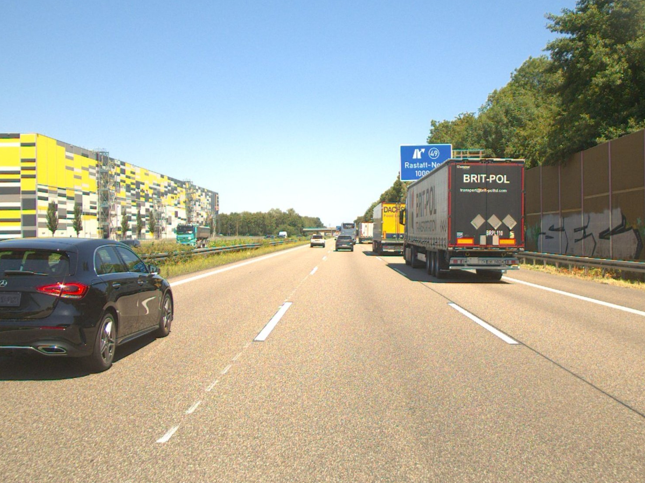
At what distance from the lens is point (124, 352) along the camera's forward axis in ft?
28.3

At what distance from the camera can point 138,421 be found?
19.4 ft

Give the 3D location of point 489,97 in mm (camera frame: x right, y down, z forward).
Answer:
(17950, -14770, 74967)

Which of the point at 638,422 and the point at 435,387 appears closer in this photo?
the point at 638,422

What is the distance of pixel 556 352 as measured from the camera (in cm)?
941

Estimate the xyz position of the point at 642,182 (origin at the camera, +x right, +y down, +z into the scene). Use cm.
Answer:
(1399, -245, 3024)

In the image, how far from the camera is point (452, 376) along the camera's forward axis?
7835 mm

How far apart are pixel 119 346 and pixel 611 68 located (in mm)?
33647

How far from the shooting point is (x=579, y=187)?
125 ft

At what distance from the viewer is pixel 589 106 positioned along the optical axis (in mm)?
41864

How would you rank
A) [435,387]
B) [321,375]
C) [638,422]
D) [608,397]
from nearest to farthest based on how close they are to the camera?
[638,422] → [608,397] → [435,387] → [321,375]

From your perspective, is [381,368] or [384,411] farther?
[381,368]

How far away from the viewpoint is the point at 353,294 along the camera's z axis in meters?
18.6

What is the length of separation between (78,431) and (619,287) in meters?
19.5

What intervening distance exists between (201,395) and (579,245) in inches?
1386

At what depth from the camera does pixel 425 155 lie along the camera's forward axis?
57.1 meters

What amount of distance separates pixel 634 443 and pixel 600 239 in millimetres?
32466

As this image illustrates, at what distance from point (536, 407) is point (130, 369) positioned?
4.56 m

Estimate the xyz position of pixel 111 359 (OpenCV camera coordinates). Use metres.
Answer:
(-2.49, 1.34, 8.56)

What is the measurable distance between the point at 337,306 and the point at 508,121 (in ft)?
173

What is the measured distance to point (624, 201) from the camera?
32248 millimetres

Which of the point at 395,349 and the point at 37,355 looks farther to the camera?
the point at 395,349

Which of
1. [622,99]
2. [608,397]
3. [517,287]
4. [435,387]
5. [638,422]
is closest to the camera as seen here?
[638,422]
